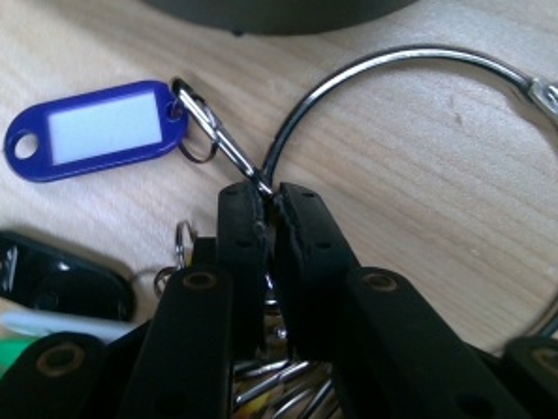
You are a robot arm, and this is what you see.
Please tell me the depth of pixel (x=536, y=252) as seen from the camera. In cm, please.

11.5 centimetres

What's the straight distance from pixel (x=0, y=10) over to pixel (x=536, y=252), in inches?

6.1 inches

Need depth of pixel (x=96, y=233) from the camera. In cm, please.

10.9 centimetres

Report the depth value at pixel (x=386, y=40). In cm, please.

10.5 centimetres

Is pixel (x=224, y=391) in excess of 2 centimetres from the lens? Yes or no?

Yes

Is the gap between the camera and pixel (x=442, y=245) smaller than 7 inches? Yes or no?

Yes

